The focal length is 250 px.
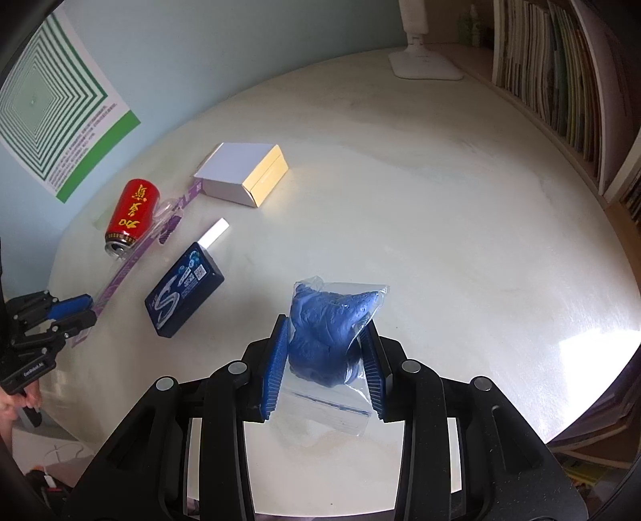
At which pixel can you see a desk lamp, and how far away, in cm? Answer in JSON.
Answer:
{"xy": [425, 66], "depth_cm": 29.6}

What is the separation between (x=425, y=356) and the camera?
146mm

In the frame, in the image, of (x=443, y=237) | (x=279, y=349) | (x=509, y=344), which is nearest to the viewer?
(x=279, y=349)

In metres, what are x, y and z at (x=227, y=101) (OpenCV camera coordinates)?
(-0.214, -0.355, 0.430)

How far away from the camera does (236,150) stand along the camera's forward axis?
9.64 inches

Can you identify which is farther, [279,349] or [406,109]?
[406,109]

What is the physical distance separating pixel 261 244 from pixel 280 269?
1.38 inches

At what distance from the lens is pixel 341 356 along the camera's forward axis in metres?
0.101

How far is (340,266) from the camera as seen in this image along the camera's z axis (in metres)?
0.191

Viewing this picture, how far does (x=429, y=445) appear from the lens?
4.3cm

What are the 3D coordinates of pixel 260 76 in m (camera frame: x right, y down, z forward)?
(-0.140, -0.408, 0.417)

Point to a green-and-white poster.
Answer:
(52,108)

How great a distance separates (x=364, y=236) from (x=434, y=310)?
81 millimetres

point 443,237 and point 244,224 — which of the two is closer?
point 443,237

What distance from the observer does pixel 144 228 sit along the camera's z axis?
235 mm

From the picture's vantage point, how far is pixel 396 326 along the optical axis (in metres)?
0.161

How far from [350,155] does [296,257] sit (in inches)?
4.95

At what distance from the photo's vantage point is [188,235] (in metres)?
0.257

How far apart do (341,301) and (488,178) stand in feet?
0.646
